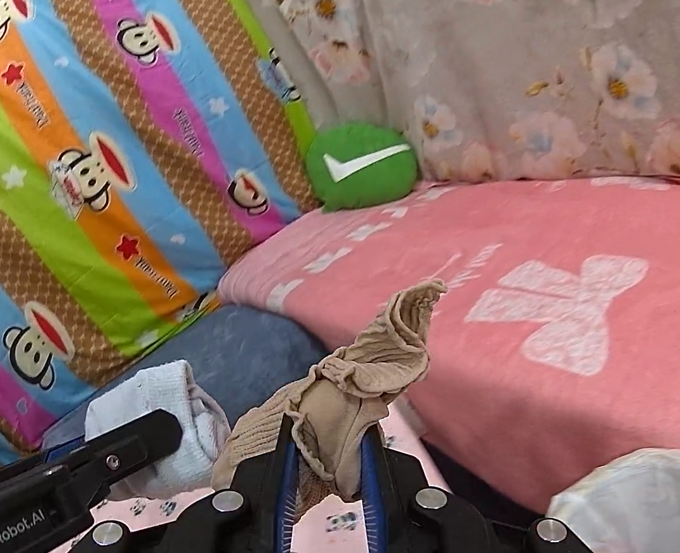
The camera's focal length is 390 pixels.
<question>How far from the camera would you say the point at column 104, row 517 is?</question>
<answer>Approximately 45 cm.</answer>
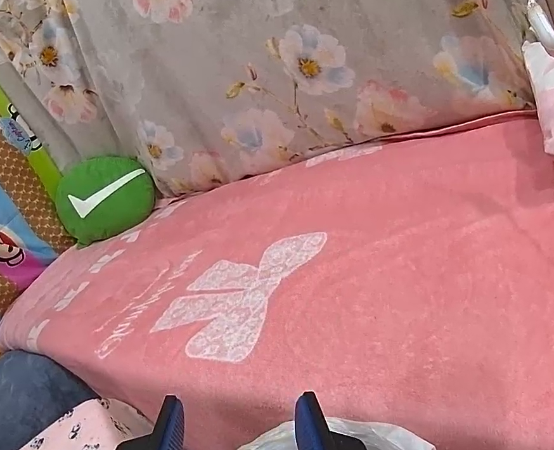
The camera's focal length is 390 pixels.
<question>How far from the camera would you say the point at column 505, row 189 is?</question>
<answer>Approximately 49 cm.</answer>
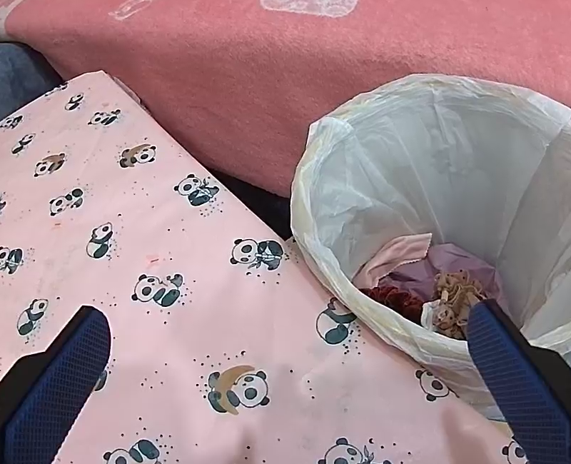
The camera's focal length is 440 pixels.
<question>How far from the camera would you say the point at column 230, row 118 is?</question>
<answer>Approximately 50 cm.</answer>
